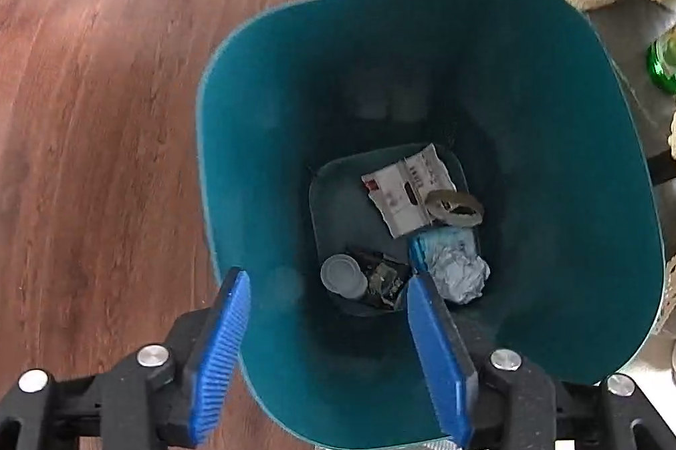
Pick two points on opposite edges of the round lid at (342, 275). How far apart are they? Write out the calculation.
Real size ≈ 5.4 cm
Opposite edges: (326, 259), (362, 295)
Size in the image = √((362 − 326)² + (295 − 259)²) = 51 px
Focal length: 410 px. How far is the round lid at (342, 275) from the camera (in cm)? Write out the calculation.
Distance = focal length × real size / size in the image = 410 × 5.4 / 51 = 43.4 cm
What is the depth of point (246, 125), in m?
0.24
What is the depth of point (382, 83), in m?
0.31
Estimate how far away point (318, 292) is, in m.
0.40
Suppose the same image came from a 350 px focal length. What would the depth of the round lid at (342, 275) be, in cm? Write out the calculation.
Distance = focal length × real size / size in the image = 350 × 5.4 / 51 = 37.1 cm
